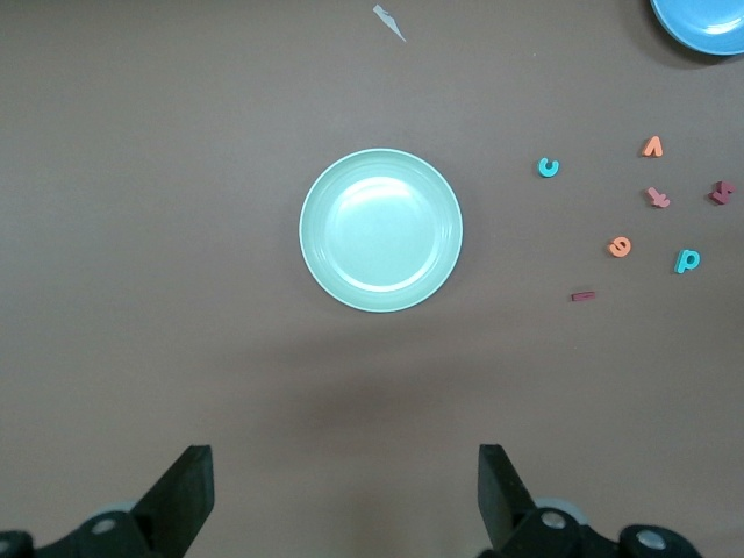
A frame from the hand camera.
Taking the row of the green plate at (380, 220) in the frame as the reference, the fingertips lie below it.
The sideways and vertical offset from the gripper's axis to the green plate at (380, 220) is 1.6 centimetres to the right and 10.6 centimetres up.
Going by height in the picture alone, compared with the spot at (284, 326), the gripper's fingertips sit lower.
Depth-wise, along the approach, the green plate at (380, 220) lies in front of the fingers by 40.8 centimetres.
